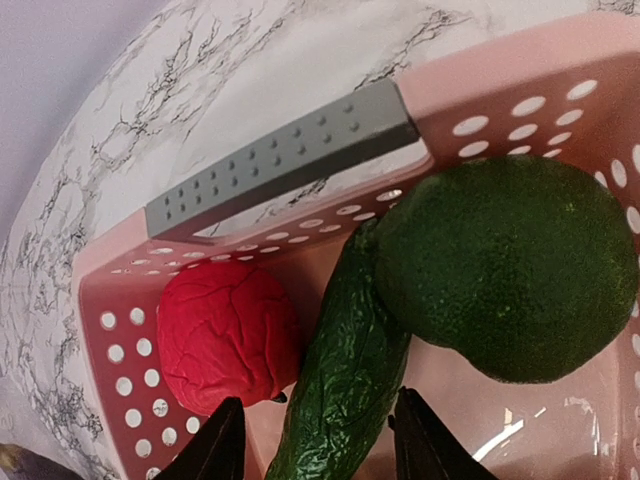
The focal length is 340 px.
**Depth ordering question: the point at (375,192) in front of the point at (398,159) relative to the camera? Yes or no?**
Yes

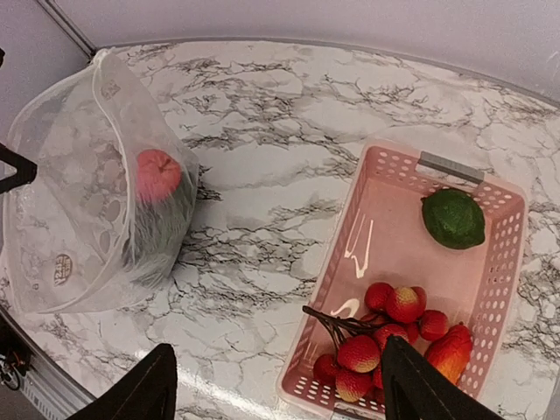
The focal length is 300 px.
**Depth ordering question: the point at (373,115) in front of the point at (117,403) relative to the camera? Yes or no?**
No

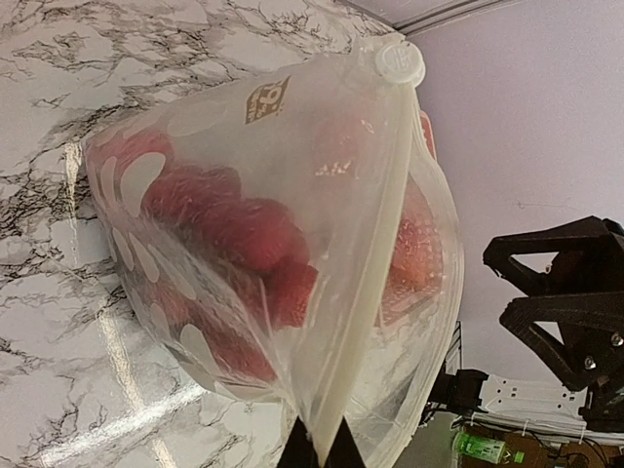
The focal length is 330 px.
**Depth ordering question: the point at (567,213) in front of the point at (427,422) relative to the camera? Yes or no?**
Yes

